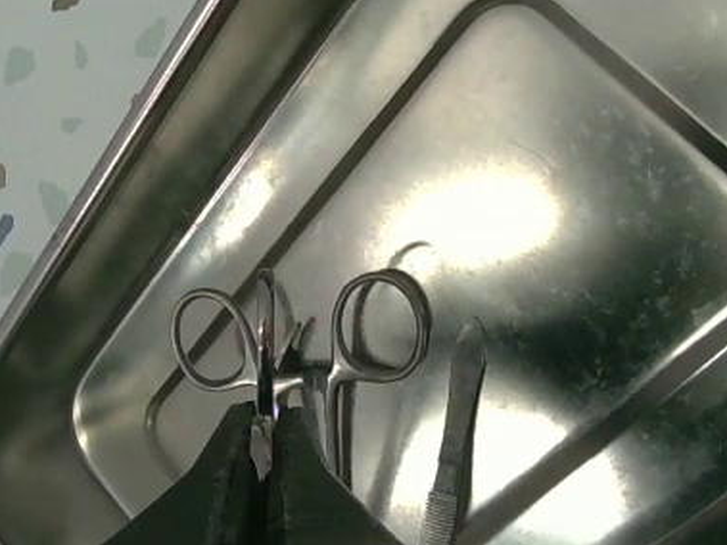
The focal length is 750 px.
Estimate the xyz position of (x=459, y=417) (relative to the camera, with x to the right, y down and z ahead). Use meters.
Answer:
(0.024, 0.037, 0.192)

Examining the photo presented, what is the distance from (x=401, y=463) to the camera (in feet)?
0.655

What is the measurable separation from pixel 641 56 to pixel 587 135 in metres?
0.019

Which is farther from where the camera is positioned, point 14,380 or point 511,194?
point 14,380

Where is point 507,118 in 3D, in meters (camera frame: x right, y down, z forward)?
(0.033, -0.036, 0.178)

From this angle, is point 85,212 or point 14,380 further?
point 14,380

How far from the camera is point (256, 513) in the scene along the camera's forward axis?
0.101m

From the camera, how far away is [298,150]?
0.657ft

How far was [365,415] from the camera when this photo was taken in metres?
0.201

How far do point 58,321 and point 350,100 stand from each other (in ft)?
0.340

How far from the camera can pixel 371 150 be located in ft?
0.632

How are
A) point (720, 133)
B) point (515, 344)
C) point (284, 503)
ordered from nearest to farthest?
1. point (284, 503)
2. point (720, 133)
3. point (515, 344)

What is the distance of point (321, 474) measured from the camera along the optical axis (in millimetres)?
105

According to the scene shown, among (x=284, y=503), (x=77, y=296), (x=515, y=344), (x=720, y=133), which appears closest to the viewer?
(x=284, y=503)

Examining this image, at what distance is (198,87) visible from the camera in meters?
0.175

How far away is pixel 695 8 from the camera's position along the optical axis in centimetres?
16.0

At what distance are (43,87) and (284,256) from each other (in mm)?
102

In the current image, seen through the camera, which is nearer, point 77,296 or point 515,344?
point 515,344

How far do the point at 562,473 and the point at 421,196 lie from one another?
76mm

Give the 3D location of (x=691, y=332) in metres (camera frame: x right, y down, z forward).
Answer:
(0.072, 0.013, 0.168)

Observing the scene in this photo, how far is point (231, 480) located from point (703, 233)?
117mm

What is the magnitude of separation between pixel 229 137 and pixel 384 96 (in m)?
0.044

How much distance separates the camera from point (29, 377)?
222 mm
